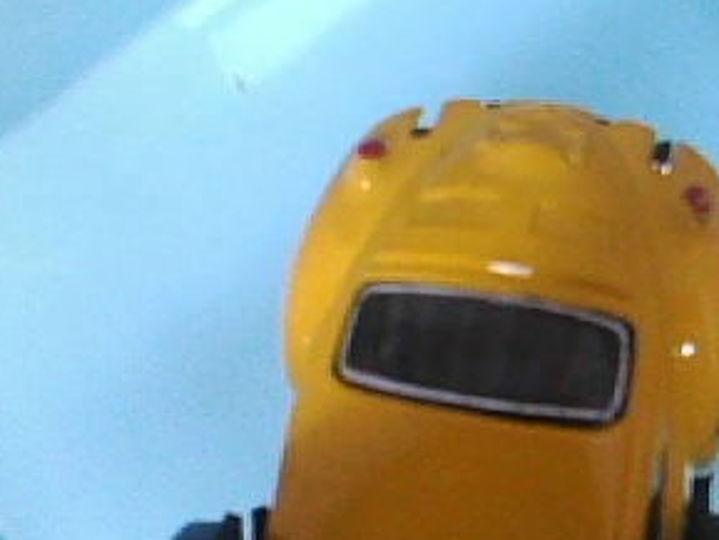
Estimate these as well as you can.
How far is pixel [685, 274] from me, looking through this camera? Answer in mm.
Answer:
Estimated at 120 millimetres.
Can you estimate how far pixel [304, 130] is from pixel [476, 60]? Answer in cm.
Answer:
About 4.3 centimetres apart.
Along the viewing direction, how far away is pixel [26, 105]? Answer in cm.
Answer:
Maybe 29.7 centimetres.
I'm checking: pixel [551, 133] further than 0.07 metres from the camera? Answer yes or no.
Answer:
Yes
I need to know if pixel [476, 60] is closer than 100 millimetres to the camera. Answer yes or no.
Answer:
No
